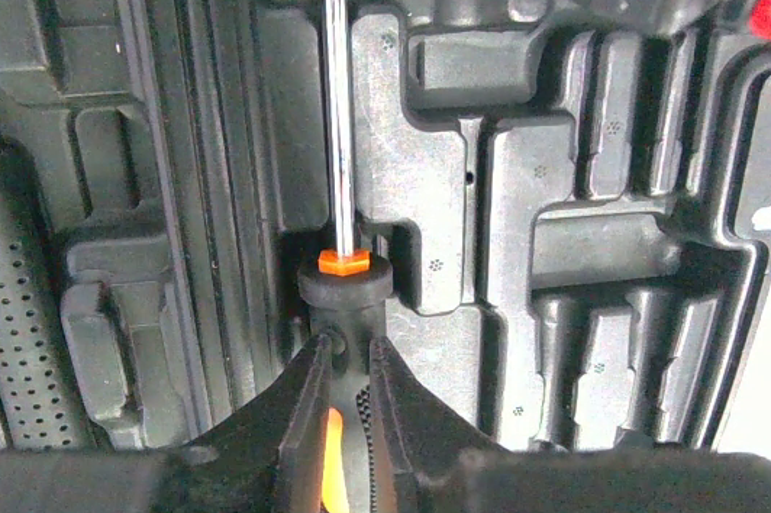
<question>After a top-bottom mirror of this image, would the part of the tool case at (565, 176) sit in the right or left half?</question>
<answer>right</answer>
<question>Trimming one side off the image so that the tool case at (565, 176) stays in, which side goes, the left or right?</question>
<answer>left</answer>
